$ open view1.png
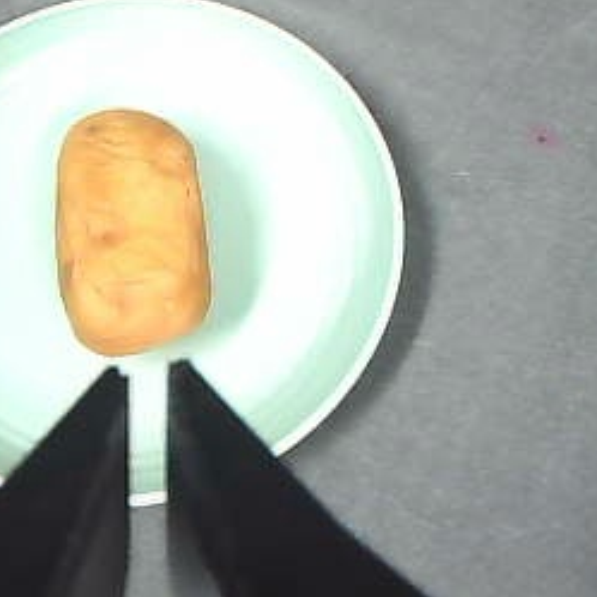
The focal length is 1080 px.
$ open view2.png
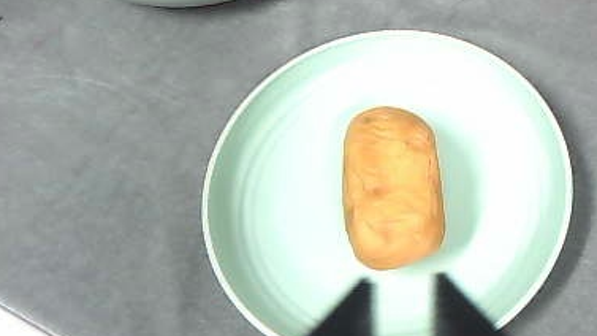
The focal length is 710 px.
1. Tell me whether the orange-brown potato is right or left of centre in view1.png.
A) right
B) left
B
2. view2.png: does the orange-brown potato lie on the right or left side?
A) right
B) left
A
